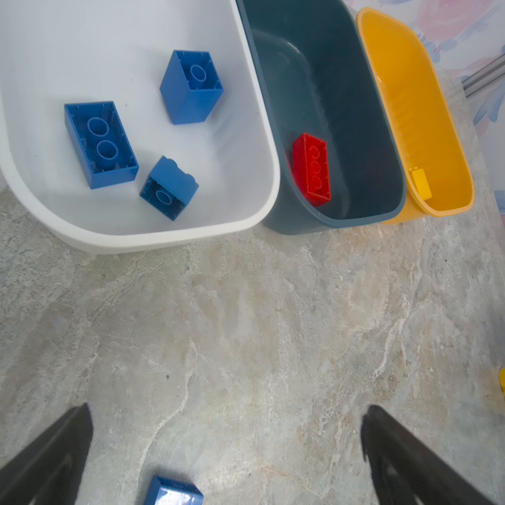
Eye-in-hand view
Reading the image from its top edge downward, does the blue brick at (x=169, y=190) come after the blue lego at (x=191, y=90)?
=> Yes
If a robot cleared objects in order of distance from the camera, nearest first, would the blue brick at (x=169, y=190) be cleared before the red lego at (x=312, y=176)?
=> Yes
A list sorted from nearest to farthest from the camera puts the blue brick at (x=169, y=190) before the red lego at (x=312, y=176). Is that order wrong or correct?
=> Correct
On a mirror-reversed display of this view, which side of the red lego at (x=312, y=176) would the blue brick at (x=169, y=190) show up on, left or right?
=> Right
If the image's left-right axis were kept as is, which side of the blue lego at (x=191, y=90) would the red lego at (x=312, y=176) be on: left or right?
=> Right
